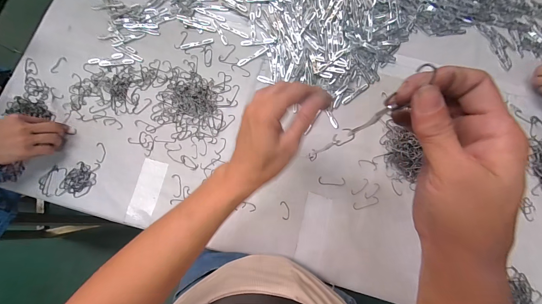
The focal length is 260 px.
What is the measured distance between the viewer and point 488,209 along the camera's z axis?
13.3 cm

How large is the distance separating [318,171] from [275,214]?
11.1 cm

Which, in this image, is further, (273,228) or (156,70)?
(156,70)

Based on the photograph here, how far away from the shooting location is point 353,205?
0.474 meters

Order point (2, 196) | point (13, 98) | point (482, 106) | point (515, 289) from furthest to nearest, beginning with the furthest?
1. point (2, 196)
2. point (13, 98)
3. point (515, 289)
4. point (482, 106)

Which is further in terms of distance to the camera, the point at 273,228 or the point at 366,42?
the point at 366,42

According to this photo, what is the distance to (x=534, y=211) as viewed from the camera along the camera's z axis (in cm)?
47.6

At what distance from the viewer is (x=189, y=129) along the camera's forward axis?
0.505 meters

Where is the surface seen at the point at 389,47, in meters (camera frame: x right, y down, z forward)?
(0.246, -0.218, 0.545)

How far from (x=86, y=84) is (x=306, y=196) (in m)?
0.482

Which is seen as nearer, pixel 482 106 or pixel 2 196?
pixel 482 106

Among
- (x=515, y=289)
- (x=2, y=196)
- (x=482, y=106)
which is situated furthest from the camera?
(x=2, y=196)

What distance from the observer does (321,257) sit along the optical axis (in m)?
0.452

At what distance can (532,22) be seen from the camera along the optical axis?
1.860ft

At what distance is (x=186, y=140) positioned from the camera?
0.501 meters

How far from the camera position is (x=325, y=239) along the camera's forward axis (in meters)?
0.461

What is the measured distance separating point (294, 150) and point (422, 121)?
117mm

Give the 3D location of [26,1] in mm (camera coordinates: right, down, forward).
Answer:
(-1146, -704, 1235)

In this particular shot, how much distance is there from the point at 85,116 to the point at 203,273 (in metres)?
0.374

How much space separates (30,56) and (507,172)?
75.3 cm

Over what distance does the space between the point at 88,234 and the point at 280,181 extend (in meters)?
1.227

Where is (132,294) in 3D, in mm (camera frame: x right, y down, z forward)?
(-126, 130, 238)

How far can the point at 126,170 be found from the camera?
485mm
